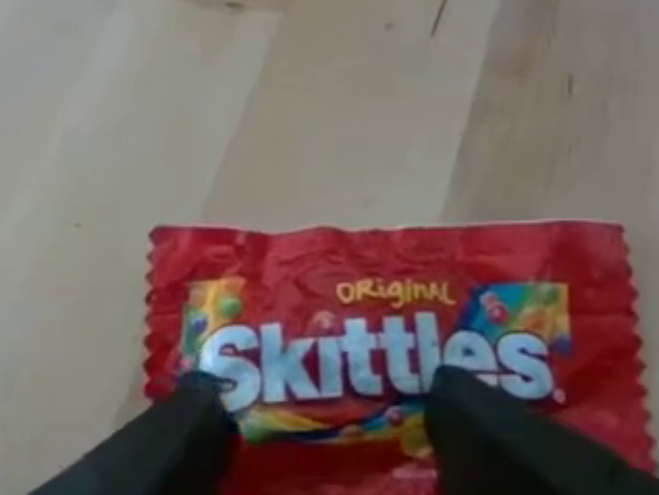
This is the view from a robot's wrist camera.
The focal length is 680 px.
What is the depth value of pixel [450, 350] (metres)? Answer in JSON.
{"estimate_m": 0.103}
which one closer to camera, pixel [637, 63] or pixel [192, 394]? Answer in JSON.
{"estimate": "pixel [192, 394]"}
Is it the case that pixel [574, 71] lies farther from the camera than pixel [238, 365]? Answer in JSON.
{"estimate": true}
